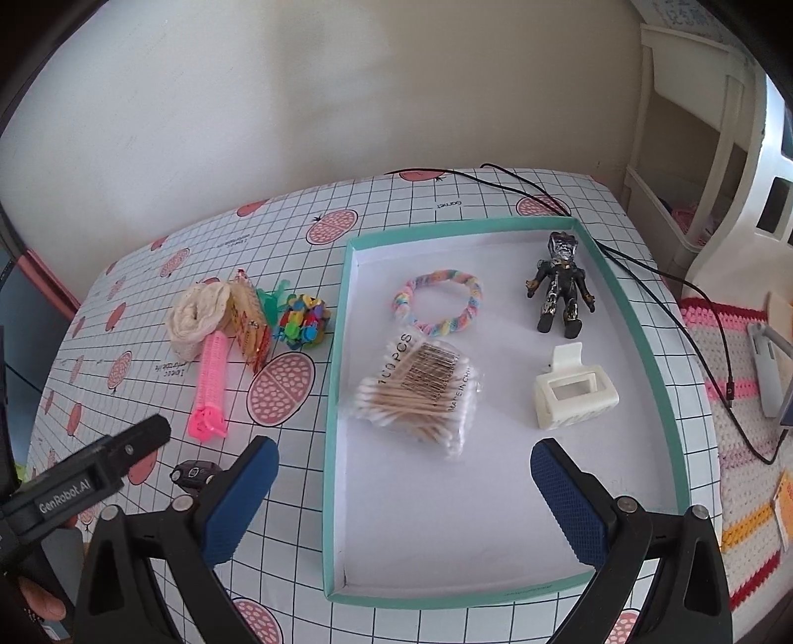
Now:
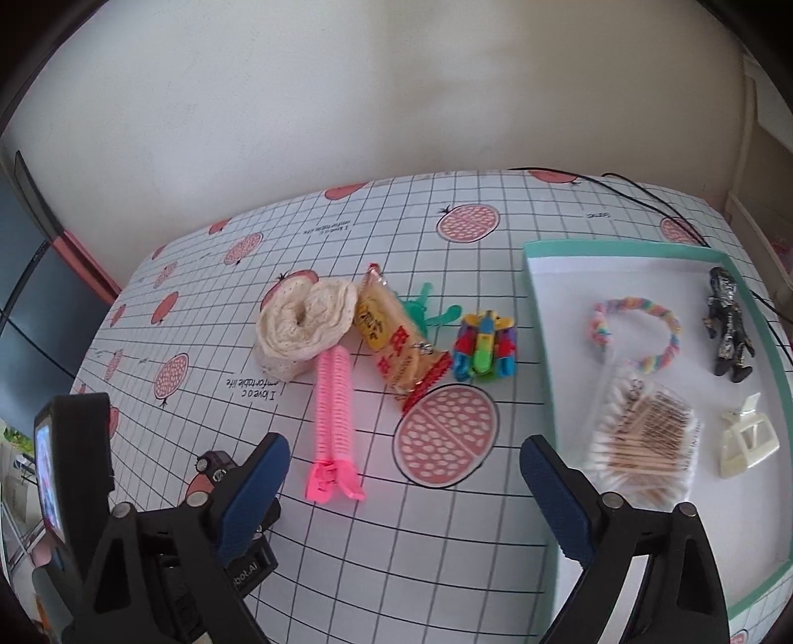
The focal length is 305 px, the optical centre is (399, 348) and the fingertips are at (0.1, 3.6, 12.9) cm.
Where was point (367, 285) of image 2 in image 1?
[236, 285]
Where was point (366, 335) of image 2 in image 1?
[233, 321]
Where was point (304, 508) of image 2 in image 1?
[194, 449]
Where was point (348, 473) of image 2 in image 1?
[213, 416]
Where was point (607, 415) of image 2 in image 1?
[380, 365]
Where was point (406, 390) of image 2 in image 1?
[252, 358]
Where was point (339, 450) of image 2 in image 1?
[209, 400]
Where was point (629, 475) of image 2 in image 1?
[397, 413]
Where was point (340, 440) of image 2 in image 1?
[210, 393]
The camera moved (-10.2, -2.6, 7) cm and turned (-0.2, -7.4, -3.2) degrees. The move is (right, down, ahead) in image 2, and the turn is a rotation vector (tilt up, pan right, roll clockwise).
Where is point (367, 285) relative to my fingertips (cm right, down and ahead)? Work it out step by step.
Same point in image 1: (236, 285)
Lens distortion: too large to triangulate
Depth by eye ≈ 21.8 cm
Right of the camera = (x - centre x) × depth / focal length = (367 - 399) × 21.8 / 305 = -2.3 cm
Down from the camera = (y - centre y) × depth / focal length = (285 - 348) × 21.8 / 305 = -4.5 cm
Offset = (right, down, depth) - fingertips = (-2.3, -4.5, 21.8) - (0.1, 3.6, 12.9) = (-2.4, -8.1, 8.9) cm
Between the fingers? no
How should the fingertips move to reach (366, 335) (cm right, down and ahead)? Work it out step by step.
Same point in image 1: (233, 321)
Lens distortion: too large to triangulate
Depth by eye ≈ 21.3 cm
Right of the camera = (x - centre x) × depth / focal length = (366 - 399) × 21.3 / 305 = -2.3 cm
Down from the camera = (y - centre y) × depth / focal length = (335 - 348) × 21.3 / 305 = -0.9 cm
Offset = (right, down, depth) - fingertips = (-2.3, -0.9, 21.3) - (0.1, 3.6, 12.9) = (-2.4, -4.5, 8.4) cm
Between the fingers? no
